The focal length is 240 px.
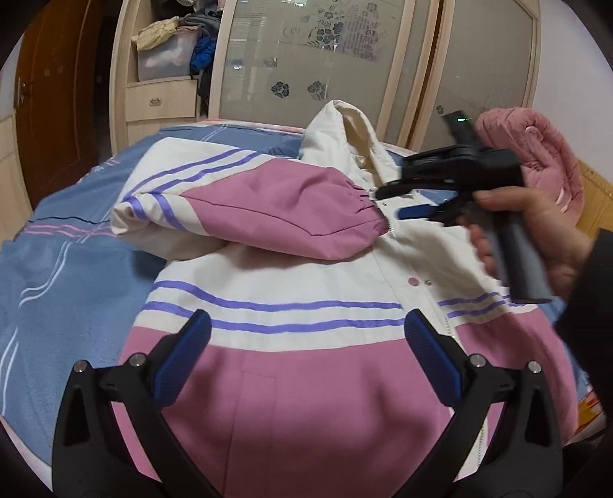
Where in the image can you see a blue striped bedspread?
[58, 291]

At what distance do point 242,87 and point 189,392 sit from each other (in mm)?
1071

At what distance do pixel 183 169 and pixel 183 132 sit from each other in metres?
0.59

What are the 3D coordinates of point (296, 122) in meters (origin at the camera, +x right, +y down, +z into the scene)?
(-0.048, -0.545, 0.955)

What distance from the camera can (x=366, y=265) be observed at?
26.9 cm

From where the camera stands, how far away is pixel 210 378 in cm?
12.1

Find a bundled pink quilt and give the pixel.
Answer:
[536, 153]

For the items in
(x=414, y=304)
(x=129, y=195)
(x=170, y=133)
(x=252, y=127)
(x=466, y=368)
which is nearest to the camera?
(x=466, y=368)

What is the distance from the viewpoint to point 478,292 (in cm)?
25.2

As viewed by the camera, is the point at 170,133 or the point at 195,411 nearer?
the point at 195,411

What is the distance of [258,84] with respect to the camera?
2.714ft

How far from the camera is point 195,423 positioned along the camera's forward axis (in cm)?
9.4

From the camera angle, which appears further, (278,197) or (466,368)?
(278,197)

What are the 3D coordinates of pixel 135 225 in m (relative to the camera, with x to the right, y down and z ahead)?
(-0.128, -0.014, 0.141)

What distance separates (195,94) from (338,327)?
1.16m

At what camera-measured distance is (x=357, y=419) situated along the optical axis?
0.386ft

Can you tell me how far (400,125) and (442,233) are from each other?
883 millimetres

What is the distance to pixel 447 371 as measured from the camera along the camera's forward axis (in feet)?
0.21

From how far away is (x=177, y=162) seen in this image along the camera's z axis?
0.20 meters
